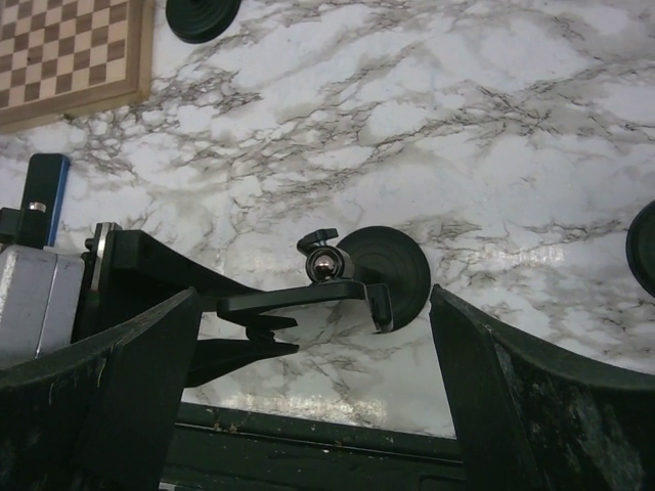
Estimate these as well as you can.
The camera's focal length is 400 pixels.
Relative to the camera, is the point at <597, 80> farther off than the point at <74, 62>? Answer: No
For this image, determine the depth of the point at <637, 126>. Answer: 0.381 m
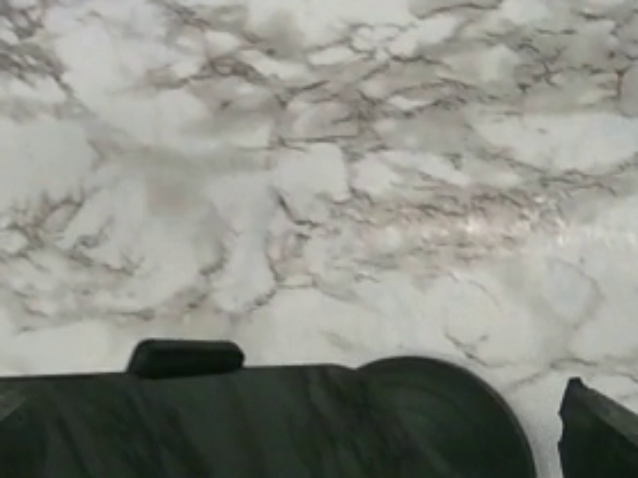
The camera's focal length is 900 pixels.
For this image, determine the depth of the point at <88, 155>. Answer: 0.514 m
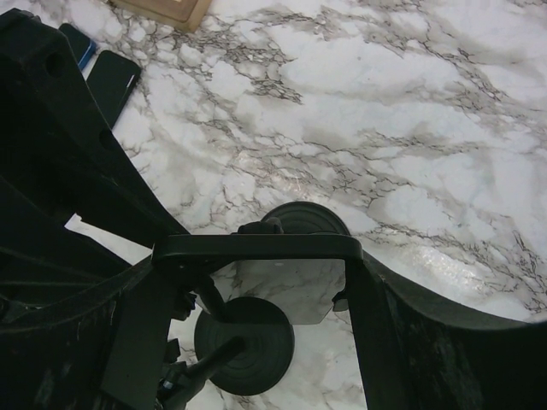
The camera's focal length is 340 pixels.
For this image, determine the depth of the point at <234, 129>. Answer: 0.404 m
